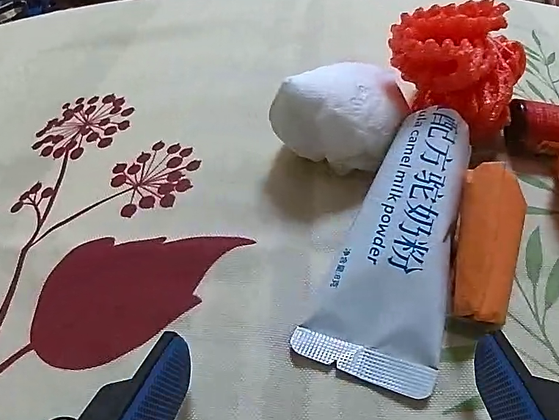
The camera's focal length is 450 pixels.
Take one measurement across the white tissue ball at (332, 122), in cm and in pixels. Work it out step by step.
Real span ≈ 4.2 cm
Opposite edges: (315, 162), (360, 62)
Span in the image = sqrt((360 - 315)^2 + (162 - 62)^2) = 110 px
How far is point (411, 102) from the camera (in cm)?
16.8
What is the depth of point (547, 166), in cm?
18.6
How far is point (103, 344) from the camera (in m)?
0.129
